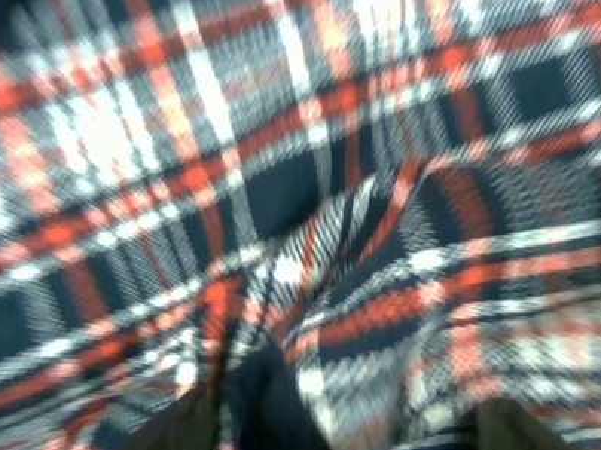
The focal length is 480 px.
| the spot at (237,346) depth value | 0.133 m |
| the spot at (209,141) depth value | 0.138 m |
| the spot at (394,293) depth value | 0.129 m |
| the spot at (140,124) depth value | 0.139 m |
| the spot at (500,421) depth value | 0.078 m |
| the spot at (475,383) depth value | 0.131 m |
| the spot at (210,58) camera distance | 0.141 m |
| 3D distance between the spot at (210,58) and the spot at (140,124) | 0.027 m |
